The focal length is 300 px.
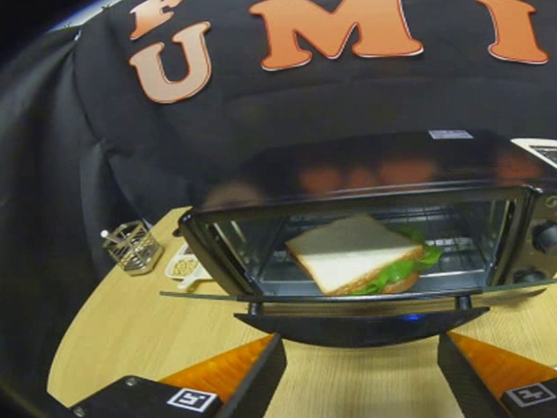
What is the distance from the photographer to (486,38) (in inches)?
17.34

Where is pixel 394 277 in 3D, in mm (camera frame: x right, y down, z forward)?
(106, 73, 252)

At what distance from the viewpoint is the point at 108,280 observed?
0.609 m

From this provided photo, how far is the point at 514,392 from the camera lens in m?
0.052

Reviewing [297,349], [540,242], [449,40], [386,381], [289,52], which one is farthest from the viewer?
[289,52]

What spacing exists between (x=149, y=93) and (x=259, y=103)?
1.393 feet

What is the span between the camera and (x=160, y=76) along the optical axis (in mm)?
811

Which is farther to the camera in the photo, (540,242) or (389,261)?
(389,261)

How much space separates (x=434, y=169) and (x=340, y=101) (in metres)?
0.524

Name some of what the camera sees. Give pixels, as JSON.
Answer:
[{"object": "black toaster oven", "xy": [389, 209]}]

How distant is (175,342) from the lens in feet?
1.196

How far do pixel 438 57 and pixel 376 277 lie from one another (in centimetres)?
60.4

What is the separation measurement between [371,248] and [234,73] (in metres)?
0.688

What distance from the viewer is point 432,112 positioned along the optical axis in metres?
0.600

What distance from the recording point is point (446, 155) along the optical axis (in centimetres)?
25.4

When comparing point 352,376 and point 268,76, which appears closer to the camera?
point 352,376

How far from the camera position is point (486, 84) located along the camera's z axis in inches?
19.90

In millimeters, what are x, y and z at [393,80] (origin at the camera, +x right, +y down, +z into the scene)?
(243, -355, 596)
